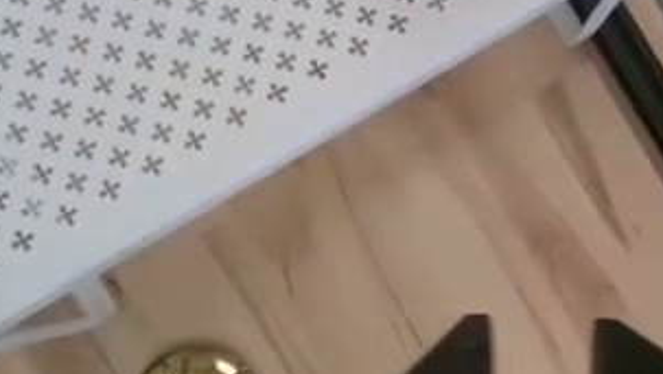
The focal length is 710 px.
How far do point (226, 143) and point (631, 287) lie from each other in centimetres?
25.2

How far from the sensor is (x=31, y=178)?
0.850 ft

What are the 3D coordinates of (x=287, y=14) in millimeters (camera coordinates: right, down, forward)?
(-14, -59, 258)

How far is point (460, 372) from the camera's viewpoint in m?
0.080

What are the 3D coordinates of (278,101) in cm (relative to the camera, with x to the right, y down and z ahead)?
(-1.7, -2.9, 25.4)

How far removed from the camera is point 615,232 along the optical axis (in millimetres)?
387

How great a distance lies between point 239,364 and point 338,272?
0.236ft

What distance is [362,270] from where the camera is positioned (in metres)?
0.400

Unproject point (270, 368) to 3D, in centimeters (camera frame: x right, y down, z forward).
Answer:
(-3.2, 10.0, 39.9)

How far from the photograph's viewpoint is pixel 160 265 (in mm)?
413

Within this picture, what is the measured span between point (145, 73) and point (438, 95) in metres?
0.192

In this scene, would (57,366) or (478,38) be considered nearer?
(478,38)

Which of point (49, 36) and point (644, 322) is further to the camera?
point (644, 322)

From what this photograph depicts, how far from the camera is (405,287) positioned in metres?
0.397

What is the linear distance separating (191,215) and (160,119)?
0.034 m

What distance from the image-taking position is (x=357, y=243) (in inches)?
15.85

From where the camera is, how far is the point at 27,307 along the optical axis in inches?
9.95

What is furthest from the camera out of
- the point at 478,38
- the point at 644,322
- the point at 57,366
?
the point at 57,366

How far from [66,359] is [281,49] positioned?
9.55 inches

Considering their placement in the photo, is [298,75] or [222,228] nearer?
[298,75]

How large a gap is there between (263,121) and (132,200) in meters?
0.050

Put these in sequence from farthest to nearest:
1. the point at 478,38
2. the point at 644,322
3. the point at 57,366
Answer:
1. the point at 57,366
2. the point at 644,322
3. the point at 478,38

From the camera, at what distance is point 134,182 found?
0.839 feet
